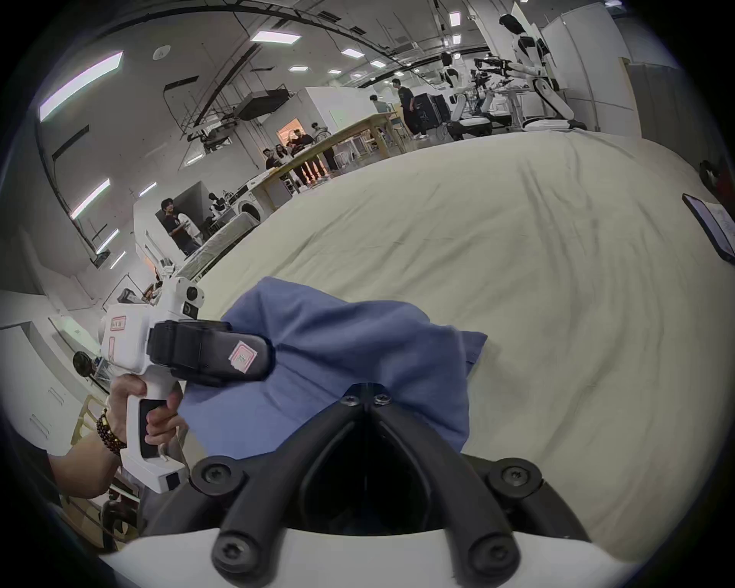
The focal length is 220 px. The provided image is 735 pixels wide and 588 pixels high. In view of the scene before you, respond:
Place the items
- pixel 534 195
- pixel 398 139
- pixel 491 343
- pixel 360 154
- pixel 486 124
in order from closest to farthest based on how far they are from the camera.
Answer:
pixel 491 343 → pixel 534 195 → pixel 398 139 → pixel 486 124 → pixel 360 154

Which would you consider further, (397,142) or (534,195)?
(397,142)

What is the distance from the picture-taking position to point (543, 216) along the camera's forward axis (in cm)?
17.9

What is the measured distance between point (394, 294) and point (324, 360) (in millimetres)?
93

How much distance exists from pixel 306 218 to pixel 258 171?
8111mm

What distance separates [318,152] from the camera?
68.09 inches

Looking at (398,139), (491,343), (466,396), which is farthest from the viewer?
(398,139)

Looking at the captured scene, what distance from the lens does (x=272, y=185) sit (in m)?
2.45

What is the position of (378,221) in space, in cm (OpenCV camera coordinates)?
(1.7, -11.9, 34.0)

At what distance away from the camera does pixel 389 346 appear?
0.407ft

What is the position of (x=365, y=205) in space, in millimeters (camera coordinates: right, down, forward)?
(-4, -187, 435)

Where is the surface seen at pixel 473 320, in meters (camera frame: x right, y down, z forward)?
(0.074, 0.018, 0.140)

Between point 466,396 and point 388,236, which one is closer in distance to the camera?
point 466,396

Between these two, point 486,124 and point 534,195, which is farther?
point 486,124

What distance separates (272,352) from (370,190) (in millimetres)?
490

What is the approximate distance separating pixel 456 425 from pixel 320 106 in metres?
7.71

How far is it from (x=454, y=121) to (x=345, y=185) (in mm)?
3166

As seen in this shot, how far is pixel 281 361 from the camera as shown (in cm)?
15.6

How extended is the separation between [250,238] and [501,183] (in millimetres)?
986

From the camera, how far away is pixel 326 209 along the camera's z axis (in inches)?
21.96

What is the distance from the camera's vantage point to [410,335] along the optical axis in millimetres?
120

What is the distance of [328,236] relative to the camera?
385 mm

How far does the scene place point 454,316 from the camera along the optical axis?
0.494 feet
